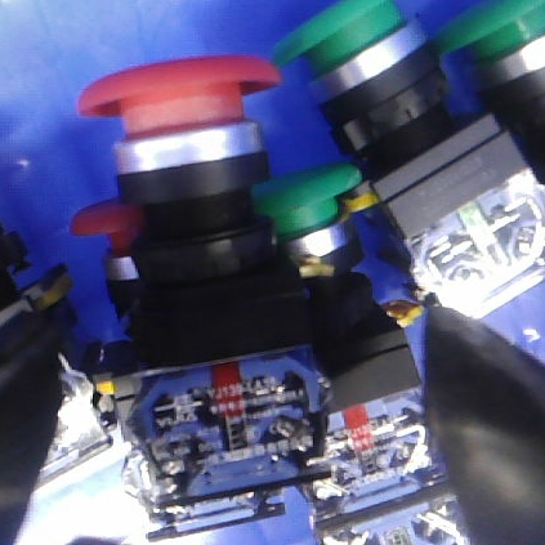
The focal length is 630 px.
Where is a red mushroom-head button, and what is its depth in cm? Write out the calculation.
Position in the image: (195, 93)
Endpoints: (79, 111), (280, 78)
Span in the image = sqrt((280 - 79)^2 + (111 - 78)^2) = 204 px
Physical span ≈ 3.7 cm
Depth = focal length * physical span / span in the image = 630 * 3.7 / 204 = 11.4 cm
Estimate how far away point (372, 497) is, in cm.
14.5
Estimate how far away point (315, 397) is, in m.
0.112
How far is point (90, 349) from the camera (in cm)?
15.4
